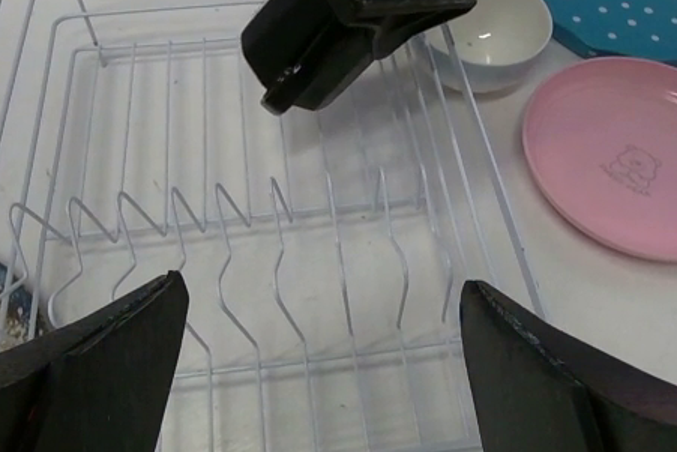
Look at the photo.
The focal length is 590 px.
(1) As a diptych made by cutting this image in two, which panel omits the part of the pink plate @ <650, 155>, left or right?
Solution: left
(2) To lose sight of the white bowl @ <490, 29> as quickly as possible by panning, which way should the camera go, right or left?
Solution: left
